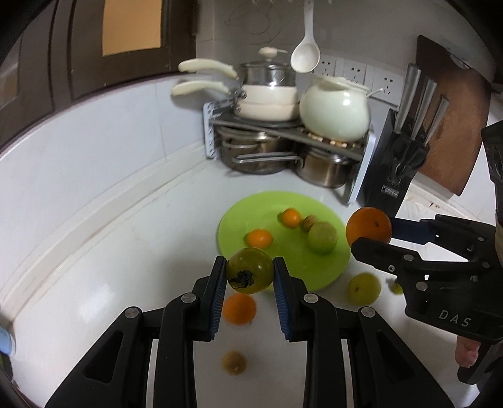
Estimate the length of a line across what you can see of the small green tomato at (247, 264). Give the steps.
True size ≈ 2.8 cm
Edge pixels: (242, 248), (257, 292)
Apparent size = √((257 − 242)² + (292 − 248)²) = 46 px
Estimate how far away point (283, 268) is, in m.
0.105
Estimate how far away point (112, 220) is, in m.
0.336
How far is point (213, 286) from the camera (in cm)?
8.9
